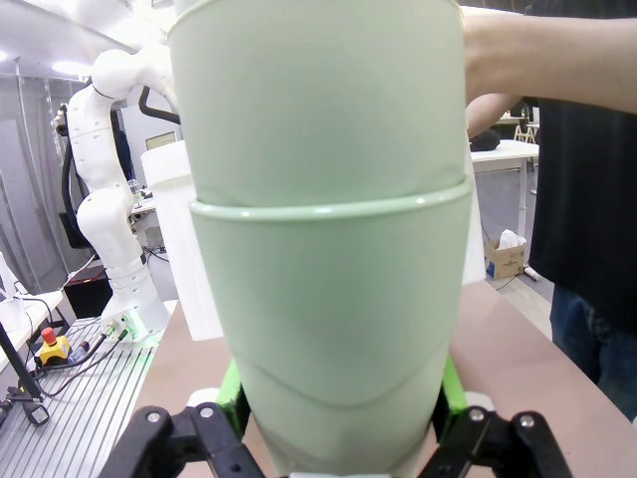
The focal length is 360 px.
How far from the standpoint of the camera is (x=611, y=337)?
45.8 centimetres

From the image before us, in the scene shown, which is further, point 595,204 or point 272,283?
point 595,204

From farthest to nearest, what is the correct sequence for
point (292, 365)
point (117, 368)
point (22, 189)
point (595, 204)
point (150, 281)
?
point (22, 189) > point (150, 281) > point (117, 368) > point (595, 204) > point (292, 365)

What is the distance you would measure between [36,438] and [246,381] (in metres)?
0.823

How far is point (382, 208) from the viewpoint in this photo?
0.062 meters

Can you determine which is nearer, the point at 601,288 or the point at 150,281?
the point at 601,288

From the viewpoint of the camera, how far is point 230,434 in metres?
0.080

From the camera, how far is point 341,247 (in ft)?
0.210

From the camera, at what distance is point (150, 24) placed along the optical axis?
3362 mm

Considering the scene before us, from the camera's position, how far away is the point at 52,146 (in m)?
3.805

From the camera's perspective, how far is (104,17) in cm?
272.4

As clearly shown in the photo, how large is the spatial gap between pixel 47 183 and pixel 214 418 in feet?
16.959

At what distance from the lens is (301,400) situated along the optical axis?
8.3 centimetres

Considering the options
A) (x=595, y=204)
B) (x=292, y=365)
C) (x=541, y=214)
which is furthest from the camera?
(x=541, y=214)

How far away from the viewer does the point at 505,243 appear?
2136mm

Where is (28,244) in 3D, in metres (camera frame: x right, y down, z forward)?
(-3.423, -0.098, 3.205)

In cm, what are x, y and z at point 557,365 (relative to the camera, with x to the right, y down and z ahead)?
(31.4, 14.9, 37.8)

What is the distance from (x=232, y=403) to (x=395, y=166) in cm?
8.0

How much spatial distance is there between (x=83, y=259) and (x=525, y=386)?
5.387 metres

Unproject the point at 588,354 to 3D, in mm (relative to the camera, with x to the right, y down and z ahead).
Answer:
(530, 199, 538)

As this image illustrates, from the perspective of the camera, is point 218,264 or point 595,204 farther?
point 595,204

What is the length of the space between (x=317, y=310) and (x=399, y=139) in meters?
0.036

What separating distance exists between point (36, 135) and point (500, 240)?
206.68 inches
